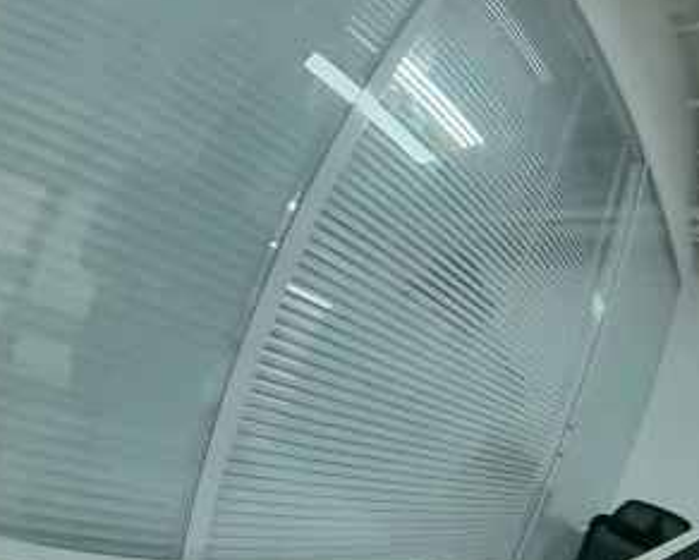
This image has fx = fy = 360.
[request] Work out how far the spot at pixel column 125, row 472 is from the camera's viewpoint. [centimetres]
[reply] 40.5 centimetres.
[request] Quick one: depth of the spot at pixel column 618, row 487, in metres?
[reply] 1.363 metres.
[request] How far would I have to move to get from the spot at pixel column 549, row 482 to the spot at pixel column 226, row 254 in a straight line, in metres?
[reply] 1.151 metres.
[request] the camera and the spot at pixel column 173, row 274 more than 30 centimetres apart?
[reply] Yes.
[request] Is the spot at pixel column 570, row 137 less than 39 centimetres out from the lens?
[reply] No.
